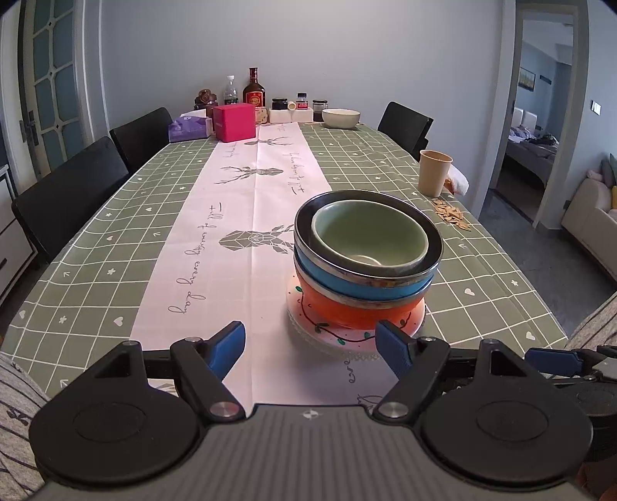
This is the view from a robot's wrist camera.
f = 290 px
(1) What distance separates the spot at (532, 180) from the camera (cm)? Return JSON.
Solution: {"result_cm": 276.4}
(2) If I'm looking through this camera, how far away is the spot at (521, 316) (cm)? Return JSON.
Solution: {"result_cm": 30.3}
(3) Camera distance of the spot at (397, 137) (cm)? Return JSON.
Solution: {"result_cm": 94.3}
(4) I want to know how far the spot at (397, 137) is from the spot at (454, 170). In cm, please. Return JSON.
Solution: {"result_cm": 39.8}
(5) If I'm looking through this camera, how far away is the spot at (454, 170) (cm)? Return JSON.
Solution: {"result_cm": 114.9}
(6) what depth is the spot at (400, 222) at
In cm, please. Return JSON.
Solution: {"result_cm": 25.6}
